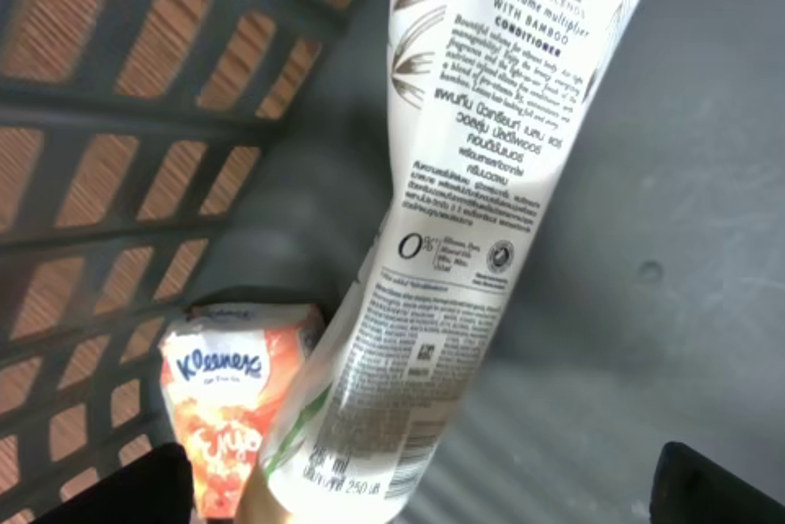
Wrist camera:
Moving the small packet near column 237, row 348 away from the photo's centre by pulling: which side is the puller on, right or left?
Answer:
left
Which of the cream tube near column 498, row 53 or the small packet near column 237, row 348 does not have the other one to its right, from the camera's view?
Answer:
the cream tube
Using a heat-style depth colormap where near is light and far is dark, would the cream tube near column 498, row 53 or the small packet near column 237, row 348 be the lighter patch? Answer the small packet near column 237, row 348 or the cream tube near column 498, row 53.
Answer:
the cream tube
